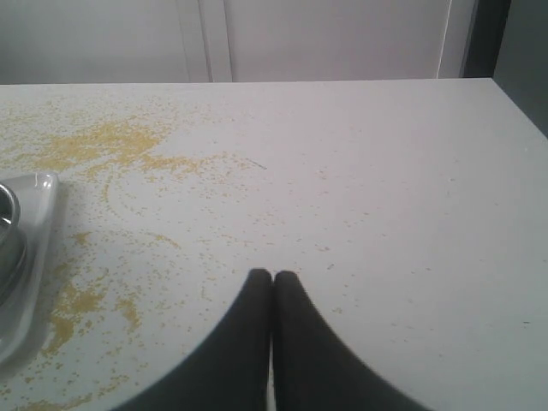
**Along the approach vector, what's the offset from the TCP to the tray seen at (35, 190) (centimetres)?**
34.3 cm

**Which way should the end effector shift to line up with the tray, left or right?**
left

